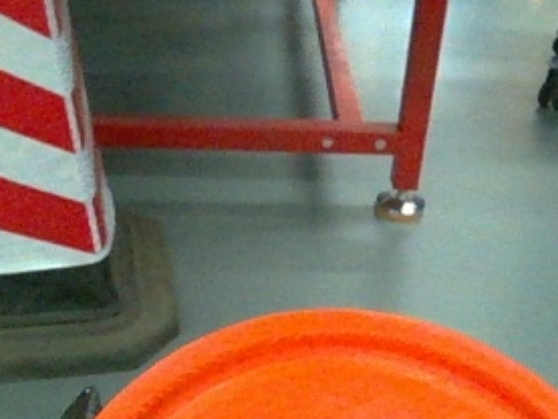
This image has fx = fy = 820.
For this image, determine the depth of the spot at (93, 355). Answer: roughly 37.8 in
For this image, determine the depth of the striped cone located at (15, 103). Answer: roughly 35.4 in
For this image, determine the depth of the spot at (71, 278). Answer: roughly 39.0 in
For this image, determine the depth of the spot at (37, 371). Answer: roughly 37.5 in
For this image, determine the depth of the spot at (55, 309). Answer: roughly 39.2 in
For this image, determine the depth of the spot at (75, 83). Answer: roughly 37.1 in
